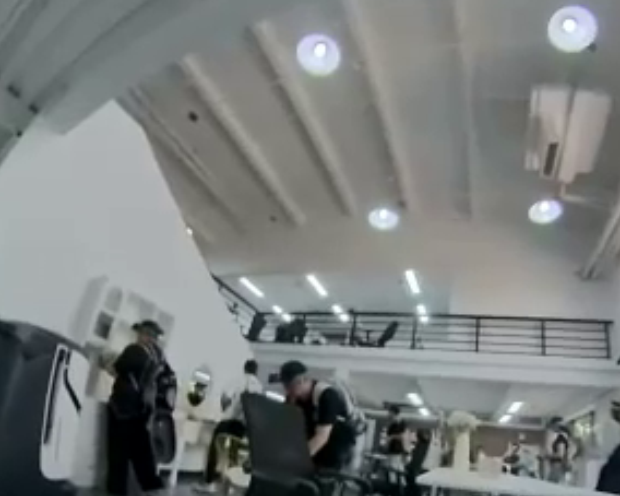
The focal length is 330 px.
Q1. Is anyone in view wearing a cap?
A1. Yes, the person bending over near the middle has a dark cap on.

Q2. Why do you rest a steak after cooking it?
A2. Resting lets the juices settle back into the meat so less runs out when you cut it.

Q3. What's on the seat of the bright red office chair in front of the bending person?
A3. The office chair there is black, not red, and its seat isn't clearly visible from this angle.

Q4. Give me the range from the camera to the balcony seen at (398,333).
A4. 6.41 meters

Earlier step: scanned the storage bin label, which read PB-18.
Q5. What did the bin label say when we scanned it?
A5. The bin label read PB-18.

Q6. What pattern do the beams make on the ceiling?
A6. They form roughly parallel raised stripes running across the pale ceiling.

